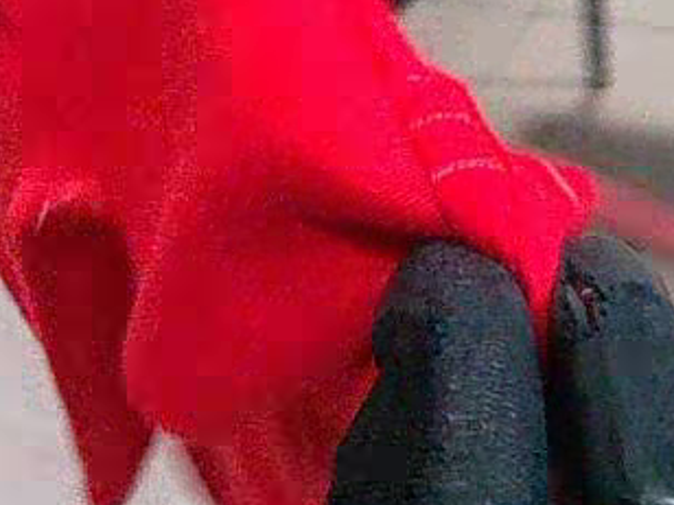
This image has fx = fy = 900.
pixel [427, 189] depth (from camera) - 86 millimeters
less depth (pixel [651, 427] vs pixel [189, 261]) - Pixel [651, 427]
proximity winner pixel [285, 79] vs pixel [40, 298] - Pixel [285, 79]
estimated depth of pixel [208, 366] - 110 millimeters
